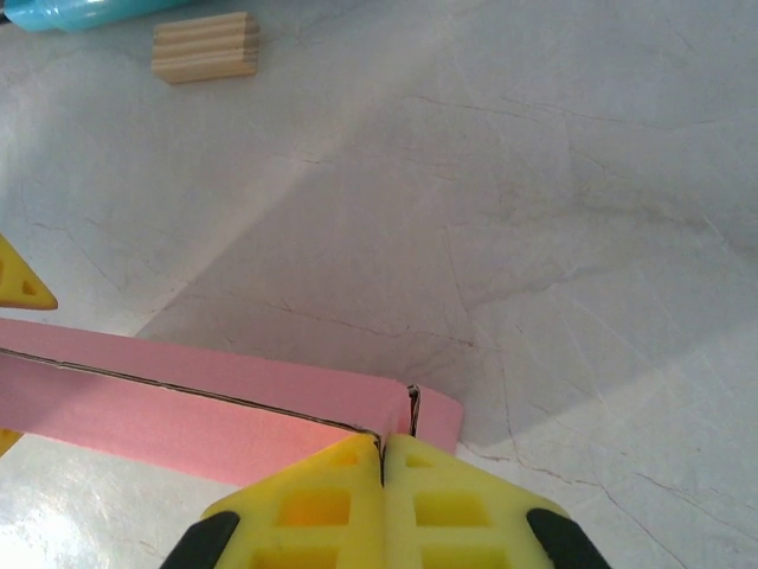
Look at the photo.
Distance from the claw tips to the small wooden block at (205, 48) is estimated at 25.1 cm.
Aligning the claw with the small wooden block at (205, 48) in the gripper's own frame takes 9.5 cm to the left and 7.8 cm up.
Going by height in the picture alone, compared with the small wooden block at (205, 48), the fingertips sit lower.
